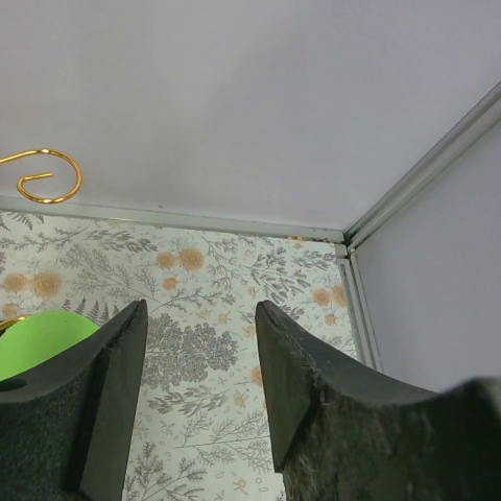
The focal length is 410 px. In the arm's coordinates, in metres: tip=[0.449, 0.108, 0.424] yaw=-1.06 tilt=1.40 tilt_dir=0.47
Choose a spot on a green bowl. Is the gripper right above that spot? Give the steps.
Green bowl: at (46, 333)
Going straight down, the gripper lands at: (130, 435)
Error right in the picture: about -0.073 m
Error up in the picture: about 0.029 m
Picture right, in the arm's axes = (cos(yaw), sin(yaw)) = (cos(-1.06), sin(-1.06)) = (0.489, -0.872)
Picture up, in the arm's axes = (-sin(yaw), cos(yaw)) = (0.872, 0.489)
Move = error right * picture right + error up * picture up = -0.073 * (0.489, -0.872) + 0.029 * (0.872, 0.489) = (-0.010, 0.078) m
Target = tip + move = (0.449, 0.108) + (-0.010, 0.078) = (0.439, 0.186) m
Distance to move = sqrt((-0.010)^2 + 0.078^2) = 0.079 m
Lined up (within 0.02 m)? 0.079 >= 0.02, so no
